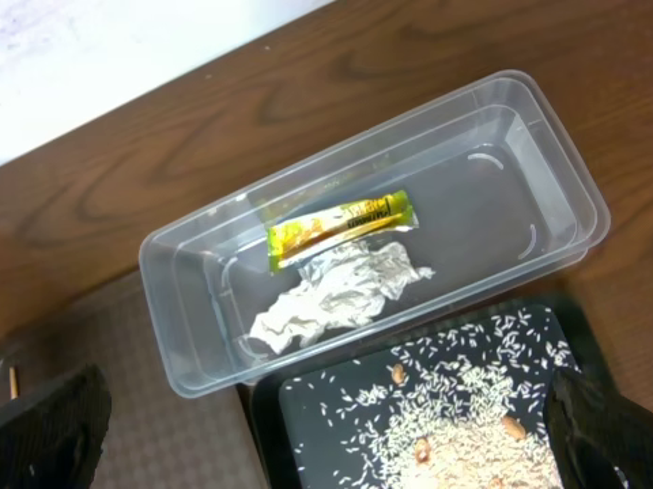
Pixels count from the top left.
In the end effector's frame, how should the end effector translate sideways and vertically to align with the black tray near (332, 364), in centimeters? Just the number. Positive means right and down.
[0.8, 19.3]
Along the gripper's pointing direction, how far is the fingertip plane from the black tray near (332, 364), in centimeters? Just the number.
24.3
